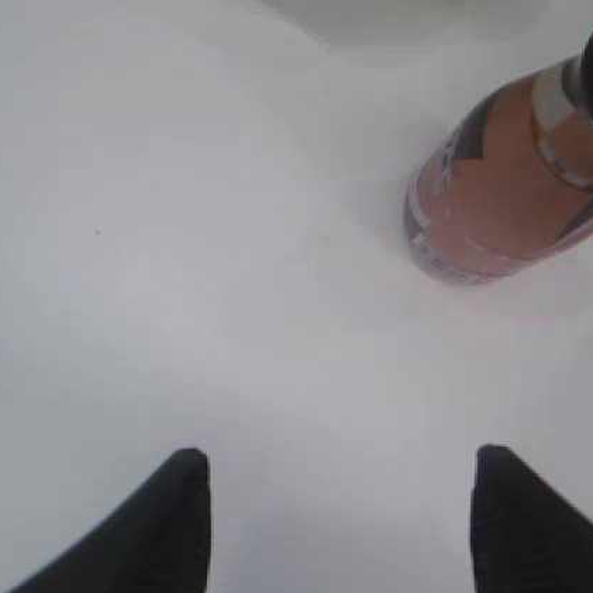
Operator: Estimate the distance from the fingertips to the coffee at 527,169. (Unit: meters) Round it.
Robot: 0.12 meters
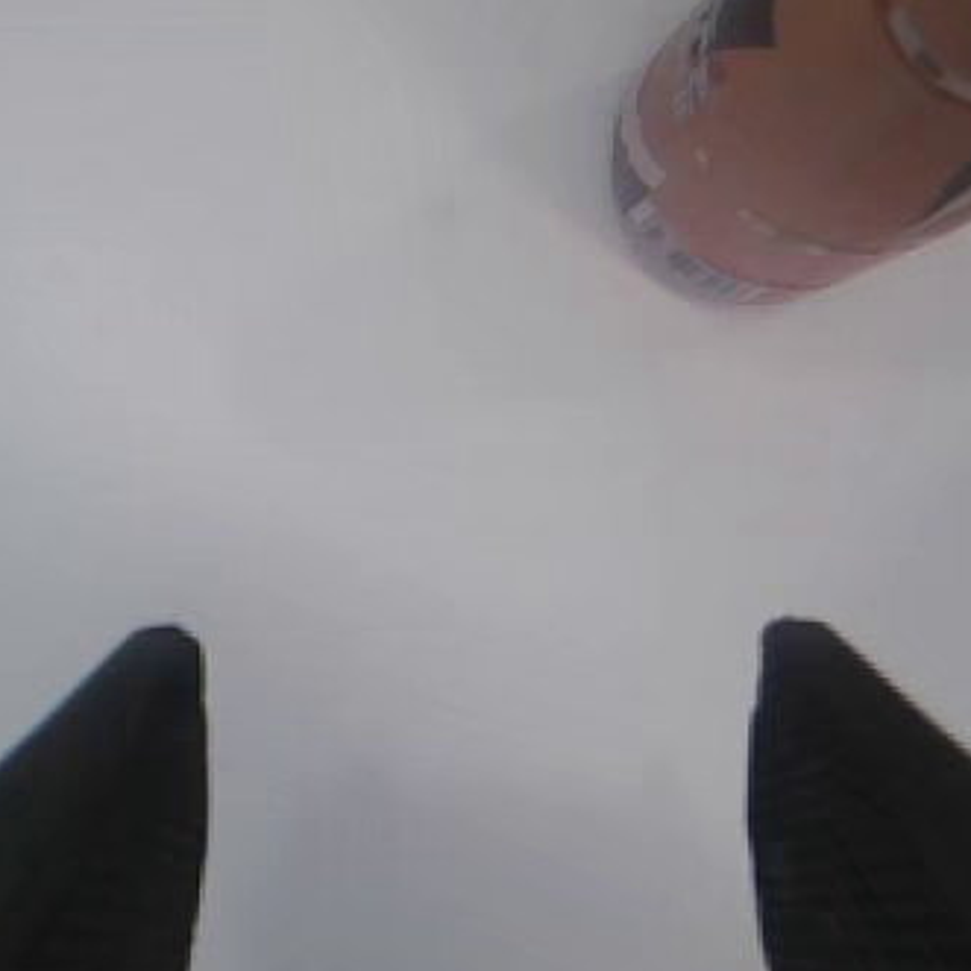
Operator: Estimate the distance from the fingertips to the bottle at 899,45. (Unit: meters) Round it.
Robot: 0.11 meters
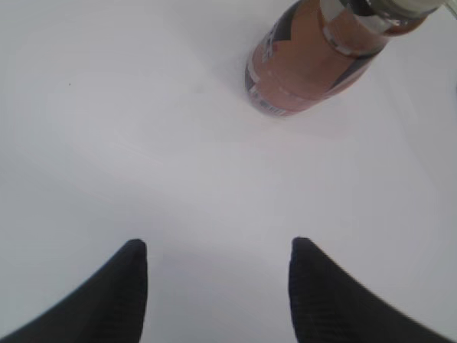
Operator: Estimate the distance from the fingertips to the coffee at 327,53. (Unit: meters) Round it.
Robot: 0.12 meters
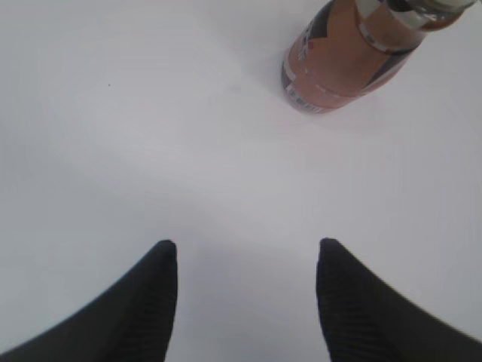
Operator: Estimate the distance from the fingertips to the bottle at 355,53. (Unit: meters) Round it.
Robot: 0.12 meters
